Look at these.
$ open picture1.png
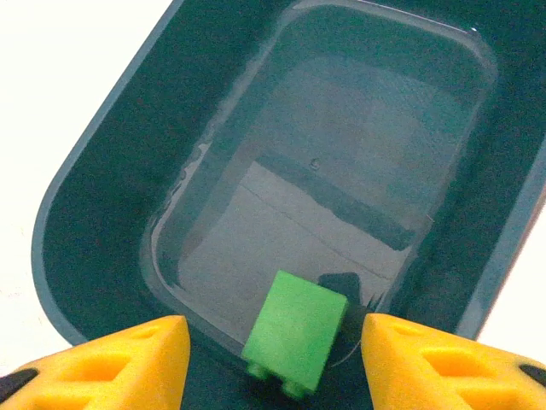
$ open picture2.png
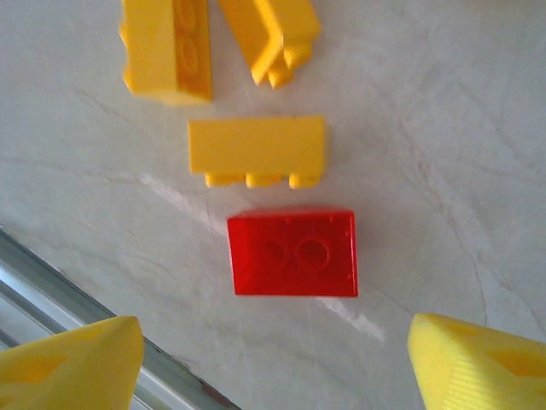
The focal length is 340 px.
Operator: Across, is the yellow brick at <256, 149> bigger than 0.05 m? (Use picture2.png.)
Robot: Nope
